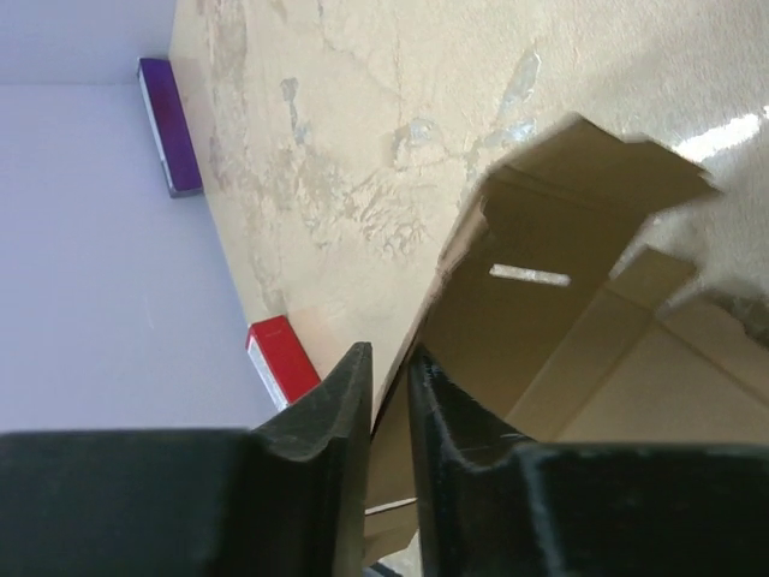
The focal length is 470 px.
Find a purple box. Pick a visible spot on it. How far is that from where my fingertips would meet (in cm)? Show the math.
Where the fingertips would meet: at (389, 352), depth ≈ 14.9 cm
Purple box: at (156, 75), depth ≈ 65.7 cm
Forward = object depth − fingertip depth = 65.7 − 14.9 = 50.8 cm
Right of the fingertips ≈ -33.2 cm
Down from the fingertips ≈ -32.8 cm
Distance = √(forward² + right² + down²) = √(50.8² + (-33.2)² + (-32.8)²) = 69.0 cm
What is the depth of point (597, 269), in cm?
14.2
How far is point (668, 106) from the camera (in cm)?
16.5
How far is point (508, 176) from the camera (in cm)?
10.8
